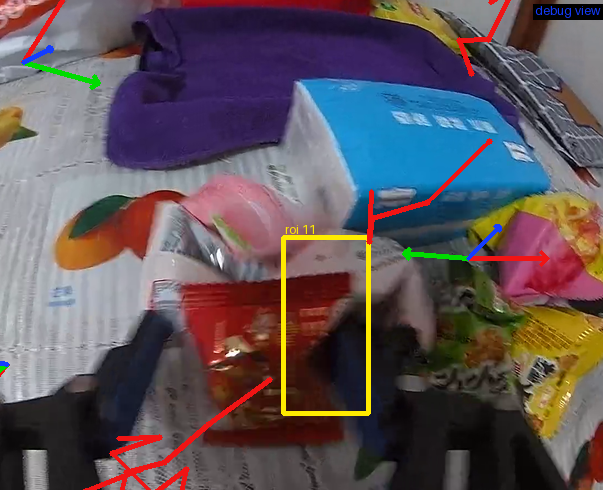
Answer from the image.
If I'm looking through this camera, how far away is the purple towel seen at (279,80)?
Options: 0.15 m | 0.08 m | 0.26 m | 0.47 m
0.26 m
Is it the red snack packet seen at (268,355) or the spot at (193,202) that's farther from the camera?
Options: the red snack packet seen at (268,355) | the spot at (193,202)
the spot at (193,202)
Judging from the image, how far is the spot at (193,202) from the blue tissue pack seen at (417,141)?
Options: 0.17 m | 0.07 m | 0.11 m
0.11 m
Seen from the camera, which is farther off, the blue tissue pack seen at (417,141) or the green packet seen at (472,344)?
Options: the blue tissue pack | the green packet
the blue tissue pack
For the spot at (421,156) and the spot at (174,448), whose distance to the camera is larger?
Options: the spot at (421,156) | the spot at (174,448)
the spot at (421,156)
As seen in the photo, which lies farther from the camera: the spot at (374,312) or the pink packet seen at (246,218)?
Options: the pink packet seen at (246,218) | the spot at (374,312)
the pink packet seen at (246,218)
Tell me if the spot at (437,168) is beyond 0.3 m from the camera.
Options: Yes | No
No
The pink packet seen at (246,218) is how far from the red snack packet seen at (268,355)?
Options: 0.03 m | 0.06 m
0.06 m
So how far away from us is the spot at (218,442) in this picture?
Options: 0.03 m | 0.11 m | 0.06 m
0.11 m
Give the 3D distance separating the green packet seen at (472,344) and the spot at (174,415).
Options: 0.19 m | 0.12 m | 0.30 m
0.12 m
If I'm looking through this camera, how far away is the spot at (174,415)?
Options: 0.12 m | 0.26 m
0.12 m
